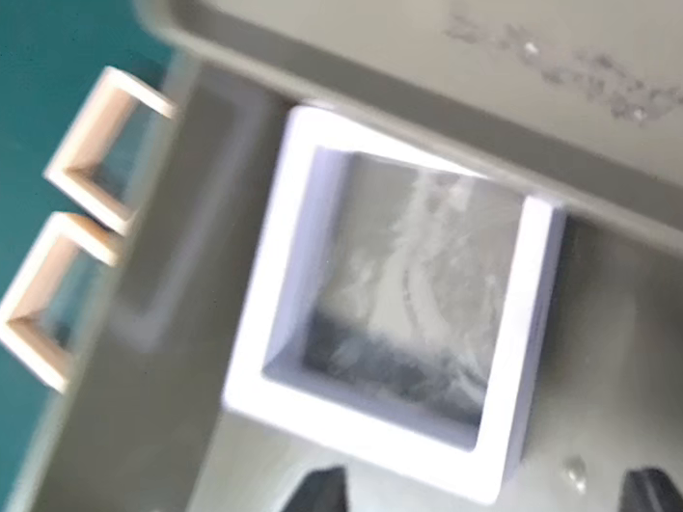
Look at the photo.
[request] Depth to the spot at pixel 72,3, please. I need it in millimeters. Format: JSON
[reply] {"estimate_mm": 451}
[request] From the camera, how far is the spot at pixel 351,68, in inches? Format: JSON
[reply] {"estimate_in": 4.9}
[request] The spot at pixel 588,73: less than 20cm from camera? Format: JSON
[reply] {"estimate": true}
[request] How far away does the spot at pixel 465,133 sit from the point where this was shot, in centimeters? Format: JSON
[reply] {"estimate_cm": 11.3}
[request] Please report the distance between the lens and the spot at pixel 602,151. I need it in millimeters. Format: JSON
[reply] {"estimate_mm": 105}
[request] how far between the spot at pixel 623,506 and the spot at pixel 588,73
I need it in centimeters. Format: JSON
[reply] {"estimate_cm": 6.5}
